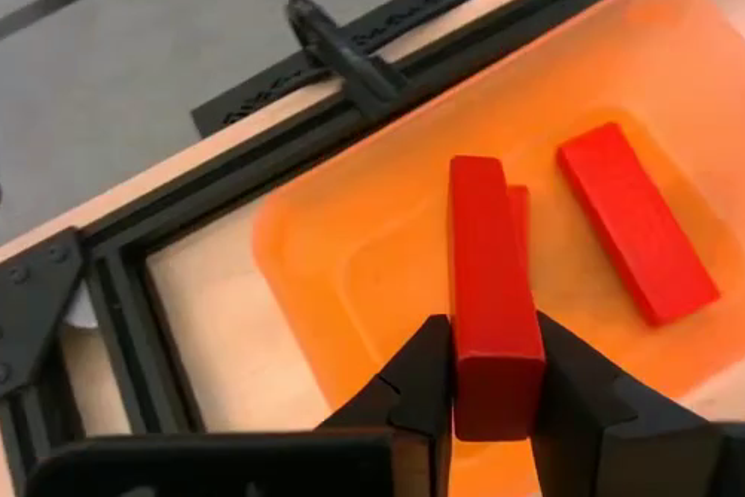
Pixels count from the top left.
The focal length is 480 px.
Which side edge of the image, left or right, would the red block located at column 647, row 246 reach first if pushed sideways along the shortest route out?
right
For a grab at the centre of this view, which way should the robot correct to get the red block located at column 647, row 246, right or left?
right
